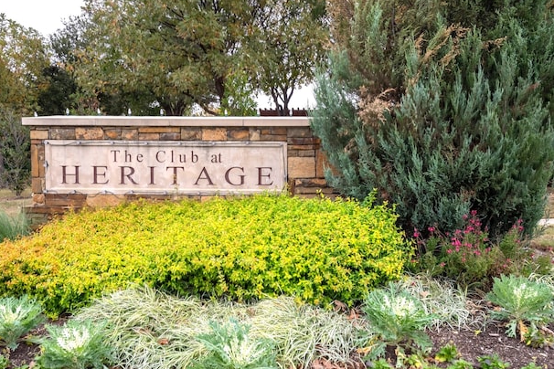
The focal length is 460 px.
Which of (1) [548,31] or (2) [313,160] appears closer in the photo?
(1) [548,31]

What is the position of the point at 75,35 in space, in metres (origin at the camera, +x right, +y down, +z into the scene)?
(-10.22, -7.57, 23.48)

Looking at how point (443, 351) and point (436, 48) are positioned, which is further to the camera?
point (436, 48)

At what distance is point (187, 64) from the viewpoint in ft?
41.4

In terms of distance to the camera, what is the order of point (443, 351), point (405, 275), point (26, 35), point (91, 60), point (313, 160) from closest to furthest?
point (443, 351)
point (405, 275)
point (313, 160)
point (91, 60)
point (26, 35)

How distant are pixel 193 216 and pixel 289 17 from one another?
991 centimetres

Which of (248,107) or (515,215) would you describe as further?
(248,107)

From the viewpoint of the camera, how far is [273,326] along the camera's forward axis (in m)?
2.90

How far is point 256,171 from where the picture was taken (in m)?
5.49

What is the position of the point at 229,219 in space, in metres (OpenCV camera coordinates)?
(-0.42, 0.31, 4.11)

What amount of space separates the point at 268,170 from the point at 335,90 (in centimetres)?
130

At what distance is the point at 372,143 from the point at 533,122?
1.40 m

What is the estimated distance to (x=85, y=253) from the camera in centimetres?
379

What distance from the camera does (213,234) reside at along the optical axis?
12.0ft

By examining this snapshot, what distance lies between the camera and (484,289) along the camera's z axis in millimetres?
3748

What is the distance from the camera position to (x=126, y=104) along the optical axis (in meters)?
20.6

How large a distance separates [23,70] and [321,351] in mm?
20532

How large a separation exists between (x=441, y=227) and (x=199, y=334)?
8.81 feet

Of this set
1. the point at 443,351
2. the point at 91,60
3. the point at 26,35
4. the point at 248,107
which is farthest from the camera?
the point at 26,35

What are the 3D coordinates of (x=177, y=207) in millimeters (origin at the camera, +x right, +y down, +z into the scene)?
(-1086, 255, 5076)

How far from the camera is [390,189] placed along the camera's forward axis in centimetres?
438

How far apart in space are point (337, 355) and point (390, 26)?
324 centimetres

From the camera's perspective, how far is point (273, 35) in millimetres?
12833
